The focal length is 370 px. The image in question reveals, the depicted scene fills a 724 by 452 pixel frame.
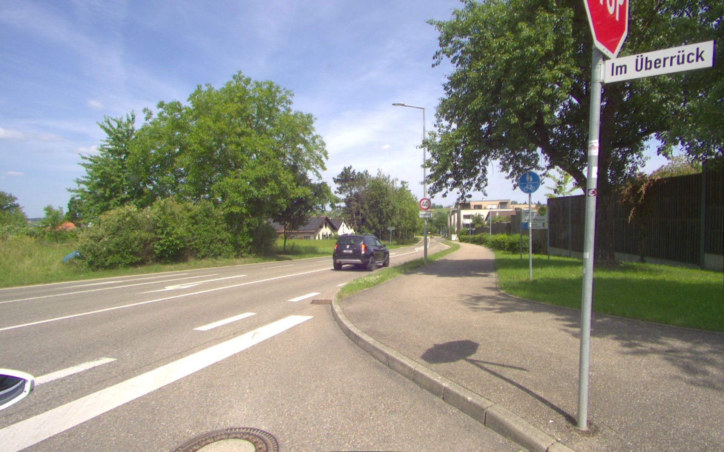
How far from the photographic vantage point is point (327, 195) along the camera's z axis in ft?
97.0

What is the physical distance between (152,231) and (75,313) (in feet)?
36.5

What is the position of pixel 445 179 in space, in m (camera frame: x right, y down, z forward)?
(3.13, -1.96, 14.07)

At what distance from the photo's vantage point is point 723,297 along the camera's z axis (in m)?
6.19

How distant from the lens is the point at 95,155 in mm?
23716

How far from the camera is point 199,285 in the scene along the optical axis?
11226mm

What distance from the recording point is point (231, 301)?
866 cm

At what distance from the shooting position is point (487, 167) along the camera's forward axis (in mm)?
13598

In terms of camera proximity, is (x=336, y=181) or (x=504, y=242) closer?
(x=504, y=242)

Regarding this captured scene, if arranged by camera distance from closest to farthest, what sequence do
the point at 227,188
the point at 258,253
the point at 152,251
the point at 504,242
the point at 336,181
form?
the point at 152,251
the point at 227,188
the point at 258,253
the point at 504,242
the point at 336,181

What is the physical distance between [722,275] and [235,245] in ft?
69.9

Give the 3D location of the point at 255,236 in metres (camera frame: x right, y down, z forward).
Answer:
(-6.85, 0.21, 23.80)

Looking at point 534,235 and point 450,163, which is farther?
point 534,235

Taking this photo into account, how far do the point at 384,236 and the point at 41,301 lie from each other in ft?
224

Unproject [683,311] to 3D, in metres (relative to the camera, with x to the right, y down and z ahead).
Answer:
(4.52, 1.06, 5.20)

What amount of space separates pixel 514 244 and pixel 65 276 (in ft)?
79.1

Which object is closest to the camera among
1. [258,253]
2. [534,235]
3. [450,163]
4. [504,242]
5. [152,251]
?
[450,163]

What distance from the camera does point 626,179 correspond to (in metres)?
14.7

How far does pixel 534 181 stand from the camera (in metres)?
10.2

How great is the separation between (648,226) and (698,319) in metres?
12.8

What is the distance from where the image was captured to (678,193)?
1369cm

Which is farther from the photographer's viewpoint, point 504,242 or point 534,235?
point 504,242

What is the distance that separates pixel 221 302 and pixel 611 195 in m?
12.4
